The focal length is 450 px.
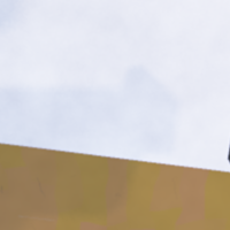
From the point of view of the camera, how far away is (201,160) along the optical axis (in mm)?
310

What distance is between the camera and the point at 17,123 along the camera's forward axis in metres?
0.28

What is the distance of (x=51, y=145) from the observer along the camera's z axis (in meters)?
0.29

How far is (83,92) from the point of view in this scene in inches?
10.94

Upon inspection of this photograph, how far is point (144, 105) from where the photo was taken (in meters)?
0.29

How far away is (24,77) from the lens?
0.27m
